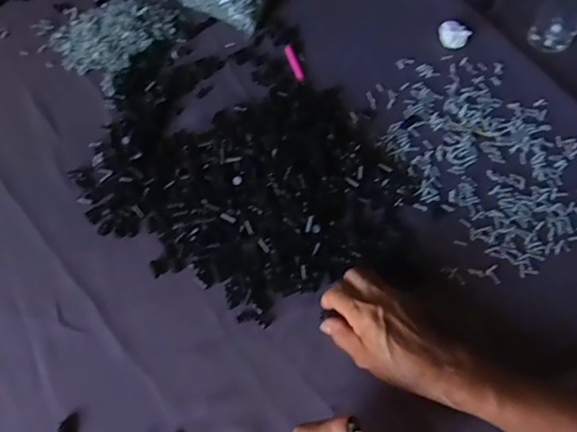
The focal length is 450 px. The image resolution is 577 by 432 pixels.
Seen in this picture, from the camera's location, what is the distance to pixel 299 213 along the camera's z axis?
48.6 cm

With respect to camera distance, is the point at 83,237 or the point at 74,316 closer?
the point at 74,316

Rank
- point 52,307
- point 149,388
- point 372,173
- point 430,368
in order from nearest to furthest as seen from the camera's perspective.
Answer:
point 430,368, point 149,388, point 52,307, point 372,173

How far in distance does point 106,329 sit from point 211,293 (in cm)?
10.9

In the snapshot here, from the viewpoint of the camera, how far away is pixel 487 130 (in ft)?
1.842

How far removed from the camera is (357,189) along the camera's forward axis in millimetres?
514

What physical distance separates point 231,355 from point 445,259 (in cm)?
24.1

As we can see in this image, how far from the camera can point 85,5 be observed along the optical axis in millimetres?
708

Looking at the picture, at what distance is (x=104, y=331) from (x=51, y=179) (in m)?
0.210

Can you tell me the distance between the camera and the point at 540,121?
22.37 inches

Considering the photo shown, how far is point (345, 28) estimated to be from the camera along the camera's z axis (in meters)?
0.686

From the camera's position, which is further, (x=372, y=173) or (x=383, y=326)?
(x=372, y=173)

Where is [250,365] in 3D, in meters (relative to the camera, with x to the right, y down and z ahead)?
(-0.036, 0.142, 0.426)

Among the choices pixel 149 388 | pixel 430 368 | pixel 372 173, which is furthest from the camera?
pixel 372 173

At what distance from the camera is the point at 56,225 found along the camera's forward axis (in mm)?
511

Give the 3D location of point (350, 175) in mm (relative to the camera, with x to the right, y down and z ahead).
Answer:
(71, -47, 519)

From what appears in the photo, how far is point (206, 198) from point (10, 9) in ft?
1.681

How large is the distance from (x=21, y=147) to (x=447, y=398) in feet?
1.829

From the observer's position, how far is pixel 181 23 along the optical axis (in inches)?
26.83

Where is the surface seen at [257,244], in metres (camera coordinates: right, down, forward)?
(-0.033, 0.031, 0.481)

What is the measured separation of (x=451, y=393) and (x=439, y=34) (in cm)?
49.8

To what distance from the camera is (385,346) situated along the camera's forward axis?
1.222 feet
